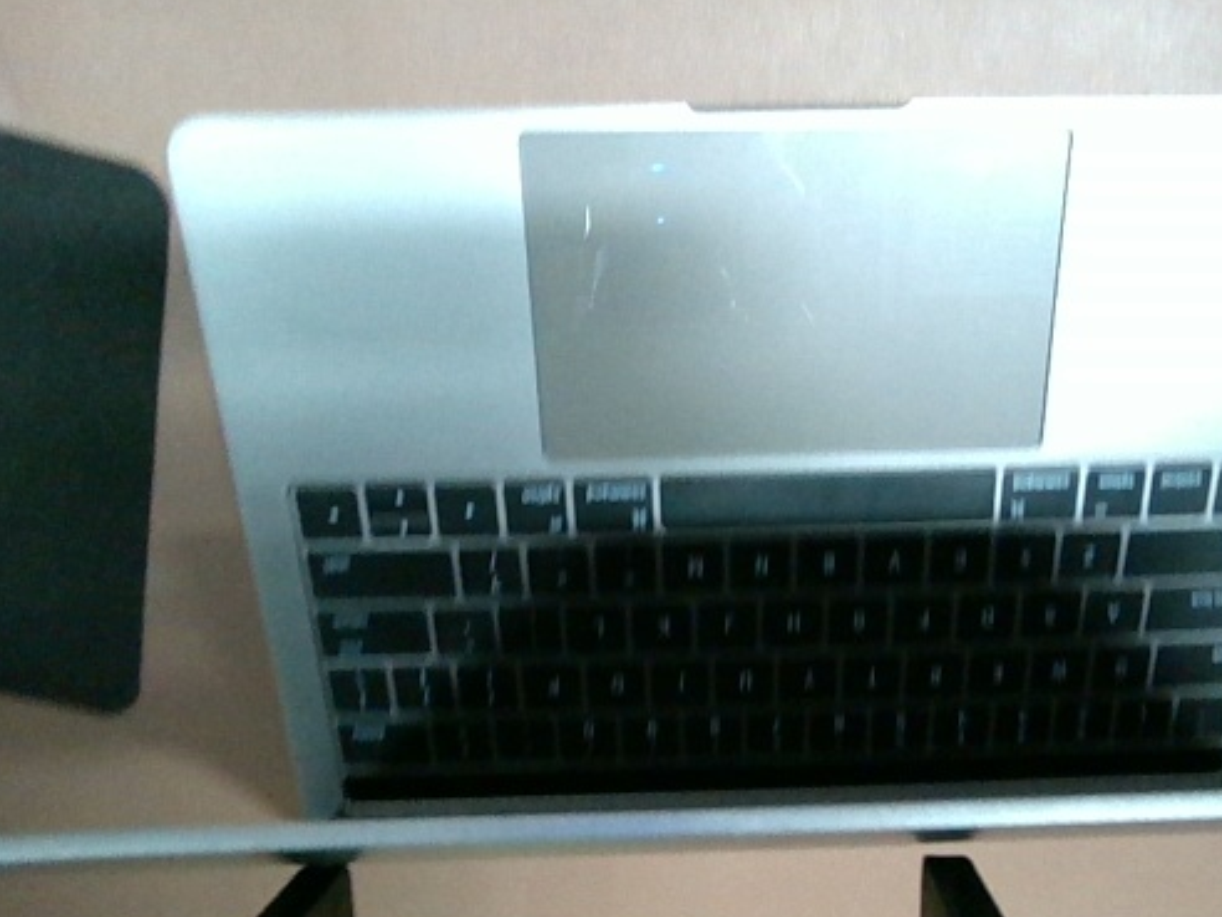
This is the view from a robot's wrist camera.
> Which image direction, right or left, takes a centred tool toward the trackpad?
right
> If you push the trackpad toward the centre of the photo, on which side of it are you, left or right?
right
